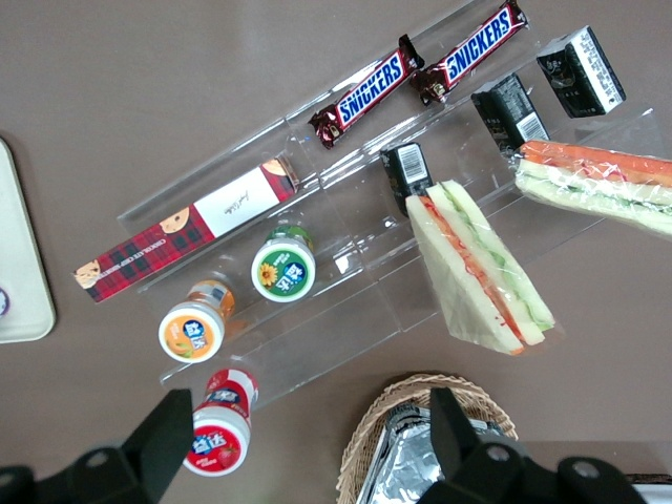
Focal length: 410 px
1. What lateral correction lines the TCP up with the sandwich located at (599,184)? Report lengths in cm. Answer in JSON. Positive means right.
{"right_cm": 20.8}
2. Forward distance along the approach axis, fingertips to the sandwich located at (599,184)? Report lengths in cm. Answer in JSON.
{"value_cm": 16.8}
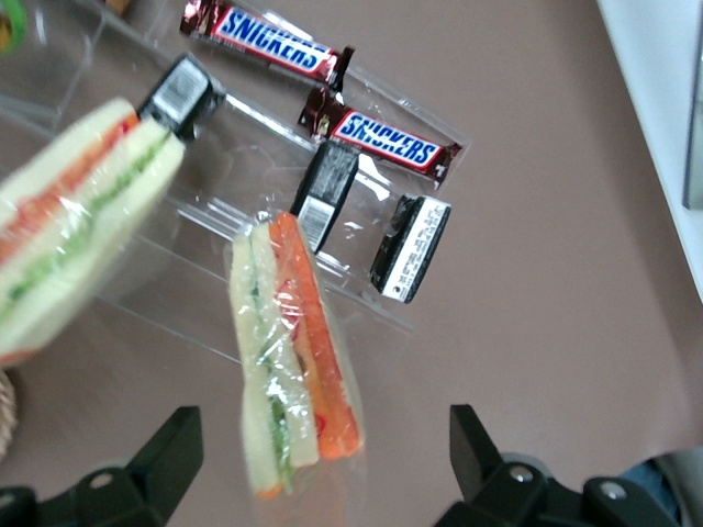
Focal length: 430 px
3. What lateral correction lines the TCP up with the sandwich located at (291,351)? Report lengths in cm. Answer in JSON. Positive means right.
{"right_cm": -2.3}
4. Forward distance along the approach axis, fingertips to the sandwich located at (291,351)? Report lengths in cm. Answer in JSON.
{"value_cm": 5.8}
